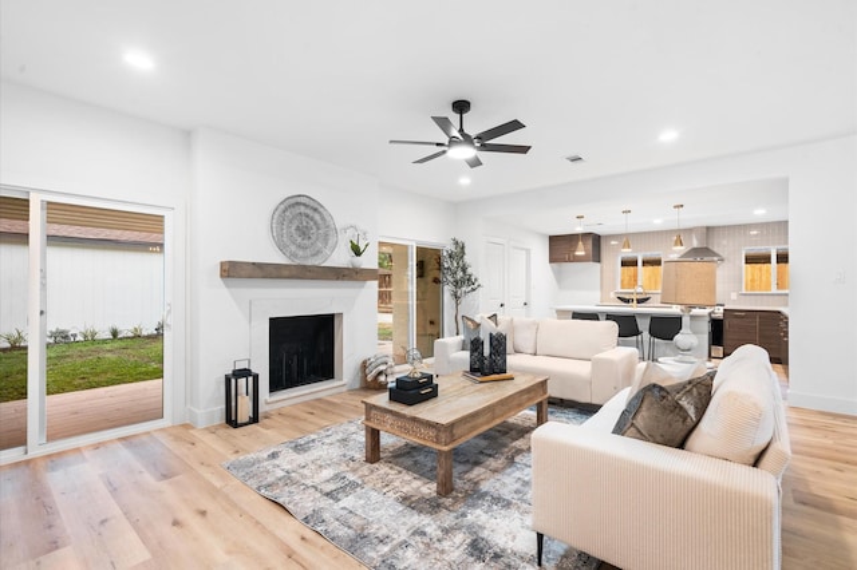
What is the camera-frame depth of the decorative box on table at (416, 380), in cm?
280.9
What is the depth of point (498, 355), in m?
3.512
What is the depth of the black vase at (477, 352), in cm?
354.7
